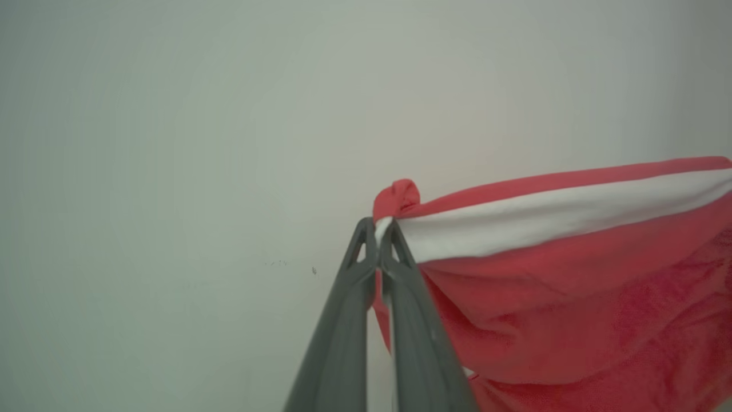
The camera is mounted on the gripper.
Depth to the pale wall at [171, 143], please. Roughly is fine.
22 cm
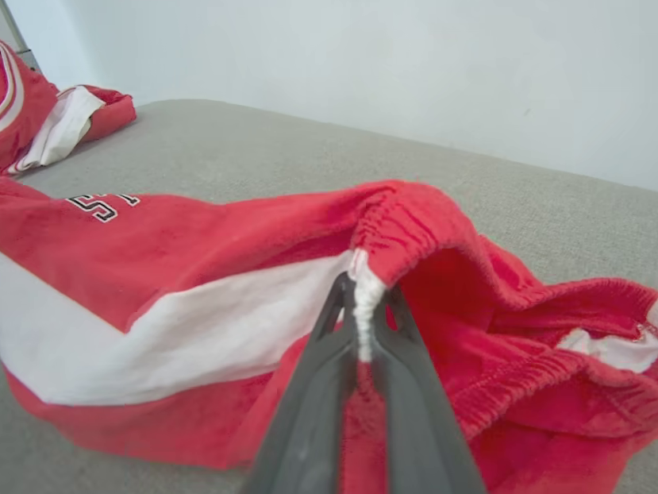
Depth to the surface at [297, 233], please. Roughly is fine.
14 cm
